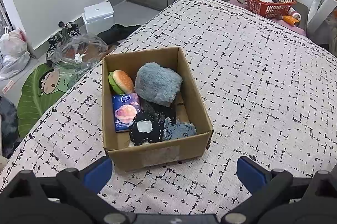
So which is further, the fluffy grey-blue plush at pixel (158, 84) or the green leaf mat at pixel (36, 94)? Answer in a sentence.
Given the fluffy grey-blue plush at pixel (158, 84) and the green leaf mat at pixel (36, 94), the farther one from the lens is the green leaf mat.
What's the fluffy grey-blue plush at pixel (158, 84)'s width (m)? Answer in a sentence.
Edge to edge, the fluffy grey-blue plush at pixel (158, 84) spans 0.084m.
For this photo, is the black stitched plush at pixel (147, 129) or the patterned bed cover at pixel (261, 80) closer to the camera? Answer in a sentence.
Looking at the black stitched plush at pixel (147, 129) and the patterned bed cover at pixel (261, 80), the camera sits closer to the black stitched plush.
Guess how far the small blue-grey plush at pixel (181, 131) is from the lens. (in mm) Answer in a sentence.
The camera is separated from the small blue-grey plush at pixel (181, 131) by 358mm.
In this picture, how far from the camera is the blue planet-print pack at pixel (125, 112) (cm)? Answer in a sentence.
From the viewpoint of this photo, the blue planet-print pack at pixel (125, 112) is 38.3cm away.
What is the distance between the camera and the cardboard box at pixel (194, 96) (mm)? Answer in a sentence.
The estimated depth of the cardboard box at pixel (194, 96) from the camera is 353mm.
